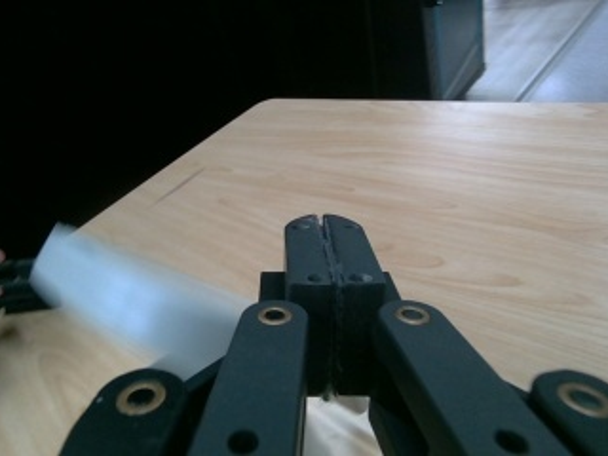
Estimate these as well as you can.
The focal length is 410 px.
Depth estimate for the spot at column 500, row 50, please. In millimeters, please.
Roughly 2166 mm from the viewpoint.

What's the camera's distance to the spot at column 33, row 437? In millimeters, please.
Roughly 270 mm from the viewpoint.

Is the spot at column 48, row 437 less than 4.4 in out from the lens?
No.

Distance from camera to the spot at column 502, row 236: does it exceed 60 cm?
No.

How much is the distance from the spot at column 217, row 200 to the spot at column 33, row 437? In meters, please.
It's about 0.268 m.

